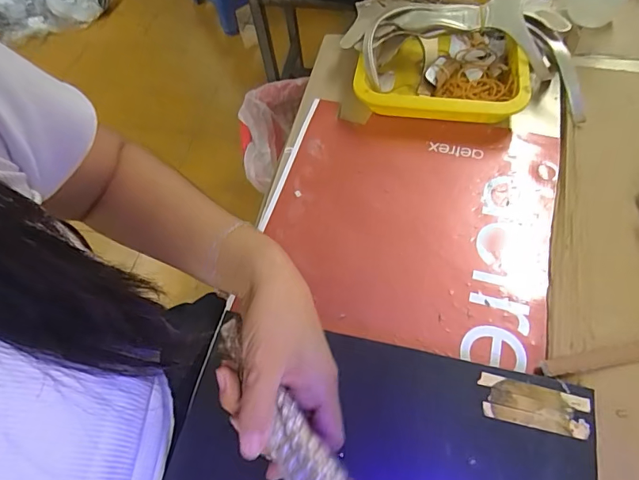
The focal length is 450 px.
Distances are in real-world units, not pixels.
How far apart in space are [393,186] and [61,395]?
35.6 cm

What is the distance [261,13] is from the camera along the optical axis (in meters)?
1.089

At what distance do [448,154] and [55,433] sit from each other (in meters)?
0.428

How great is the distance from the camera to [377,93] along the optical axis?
1.617 feet

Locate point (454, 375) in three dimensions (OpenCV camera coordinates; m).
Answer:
(0.110, 0.108, 0.359)

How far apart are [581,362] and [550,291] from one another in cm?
6.6

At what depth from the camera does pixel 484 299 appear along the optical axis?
0.409 metres

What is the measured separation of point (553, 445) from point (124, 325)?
12.07 inches

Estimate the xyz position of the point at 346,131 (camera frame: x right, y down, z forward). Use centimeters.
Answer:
(3.4, -13.1, 52.9)

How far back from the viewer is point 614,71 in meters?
0.531

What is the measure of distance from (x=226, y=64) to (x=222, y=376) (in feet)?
5.638

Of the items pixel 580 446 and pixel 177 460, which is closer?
pixel 580 446

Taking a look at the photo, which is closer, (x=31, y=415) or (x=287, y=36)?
(x=31, y=415)

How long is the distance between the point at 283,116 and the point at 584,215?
2.761 feet

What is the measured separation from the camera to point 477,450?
33.4 cm

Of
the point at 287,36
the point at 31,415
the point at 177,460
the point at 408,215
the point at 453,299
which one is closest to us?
the point at 31,415

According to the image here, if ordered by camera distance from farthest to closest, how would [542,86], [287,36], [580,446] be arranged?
[287,36] → [542,86] → [580,446]

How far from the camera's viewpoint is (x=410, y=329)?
1.319ft

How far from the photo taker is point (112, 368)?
0.803 ft

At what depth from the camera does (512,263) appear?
424 mm

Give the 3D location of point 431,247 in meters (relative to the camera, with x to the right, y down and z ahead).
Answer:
(0.111, 0.006, 0.436)

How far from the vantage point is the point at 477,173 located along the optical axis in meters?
0.476

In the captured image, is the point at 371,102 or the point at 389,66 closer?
the point at 371,102
